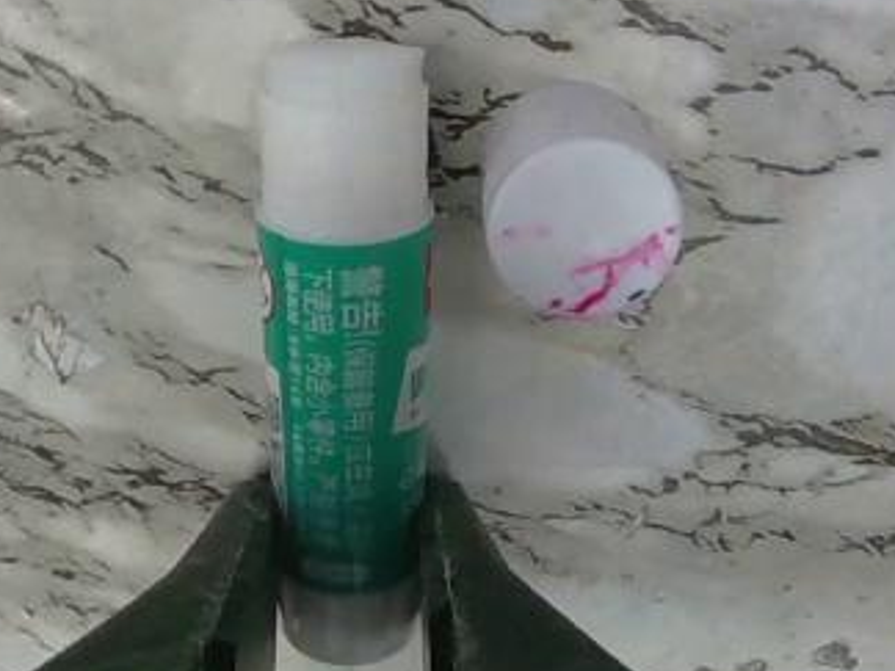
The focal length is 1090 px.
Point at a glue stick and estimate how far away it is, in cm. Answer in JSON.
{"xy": [346, 216], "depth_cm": 11.0}
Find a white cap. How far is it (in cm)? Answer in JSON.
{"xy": [578, 189], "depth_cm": 10.7}
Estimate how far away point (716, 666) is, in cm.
16.5
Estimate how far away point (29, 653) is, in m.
0.169
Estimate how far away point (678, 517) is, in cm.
15.2
